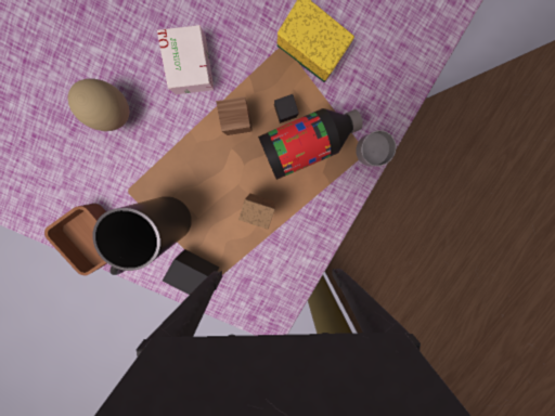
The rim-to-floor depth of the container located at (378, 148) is 0.017 m.
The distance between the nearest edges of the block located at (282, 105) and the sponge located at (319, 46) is 0.049 m.
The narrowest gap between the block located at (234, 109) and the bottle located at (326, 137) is 0.016 m.
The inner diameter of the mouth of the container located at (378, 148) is 0.051 m.
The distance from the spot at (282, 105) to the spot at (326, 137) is 0.084 m.
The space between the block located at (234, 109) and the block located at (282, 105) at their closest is 0.040 m.
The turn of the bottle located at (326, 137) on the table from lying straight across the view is 23°.
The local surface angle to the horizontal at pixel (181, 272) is 0°.
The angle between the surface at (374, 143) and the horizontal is 0°.
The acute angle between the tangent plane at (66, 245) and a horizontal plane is 88°.
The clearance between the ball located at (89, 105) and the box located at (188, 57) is 0.062 m.
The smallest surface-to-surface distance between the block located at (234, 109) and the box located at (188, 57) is 0.029 m.
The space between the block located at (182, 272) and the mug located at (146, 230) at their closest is 0.018 m.
